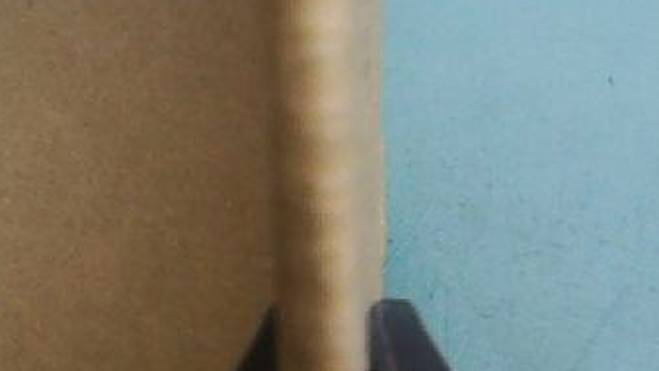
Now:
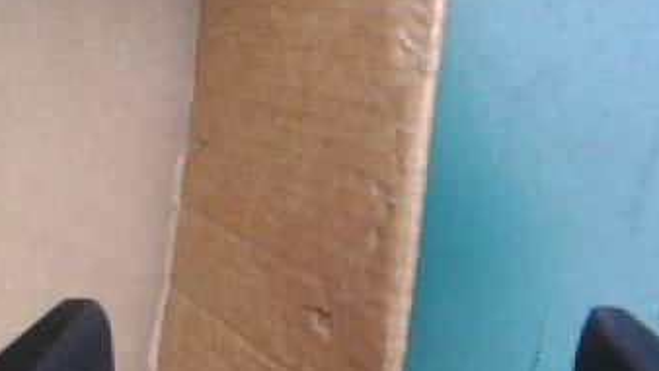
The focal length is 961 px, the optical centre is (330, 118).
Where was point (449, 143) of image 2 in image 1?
[428, 335]
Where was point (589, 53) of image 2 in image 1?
[537, 297]
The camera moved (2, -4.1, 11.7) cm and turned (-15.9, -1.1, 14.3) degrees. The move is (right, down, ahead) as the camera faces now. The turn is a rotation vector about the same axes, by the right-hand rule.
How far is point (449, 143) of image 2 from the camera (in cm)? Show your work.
Same point in image 1: (428, 335)
Lens distortion: small
With the camera's turn undone = (428, 335) rotated by (15.9, 1.1, -14.3) degrees = (461, 35)
Shift in y = 35 - 143 = -108 px
Pixels from centre = 35 - 118 = -83 px
Depth = (focal length * move down - pixels from centre * move ahead) / shift = (961 * (-4.1) - (-83) * 11.7) / (-108) = (-3940.1 - (-971.1)) / (-108) = -2969 / (-108) = 27.5 cm
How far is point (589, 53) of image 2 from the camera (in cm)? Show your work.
Same point in image 1: (537, 297)
Lens distortion: small
With the camera's turn undone = (537, 297) rotated by (15.9, 1.1, -14.3) degrees = (560, -28)
Shift in y = -28 - 53 = -81 px
Pixels from centre = -28 - 118 = -146 px
Depth = (focal length * move down - pixels from centre * move ahead) / shift = (961 * (-4.1) - (-146) * 11.7) / (-81) = (-3940.1 - (-1708.2)) / (-81) = -2231.9 / (-81) = 27.6 cm
